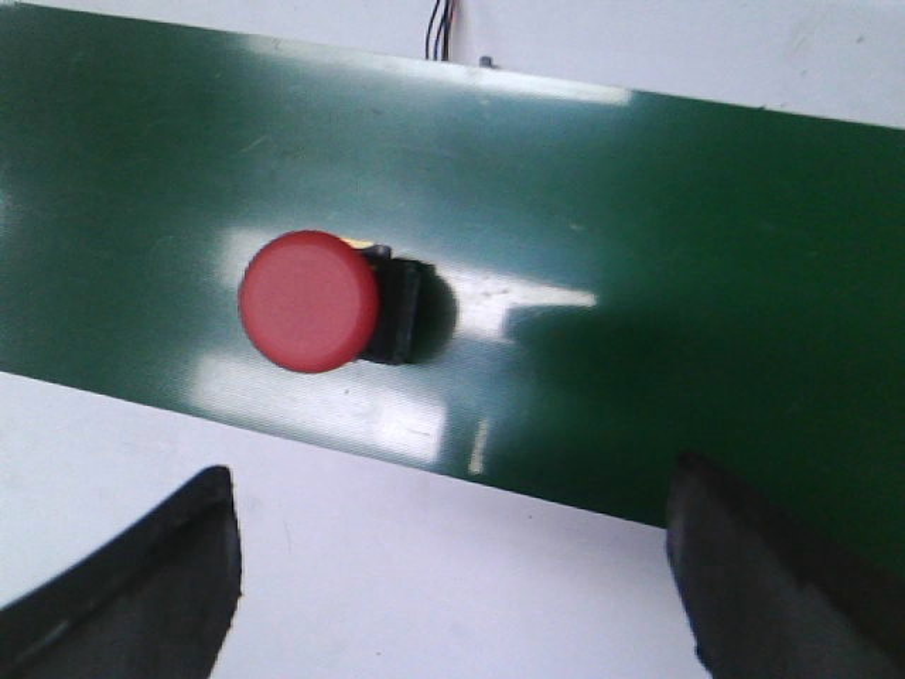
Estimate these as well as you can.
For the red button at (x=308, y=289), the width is 3.7 cm.
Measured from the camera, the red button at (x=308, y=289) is 18.4 cm away.
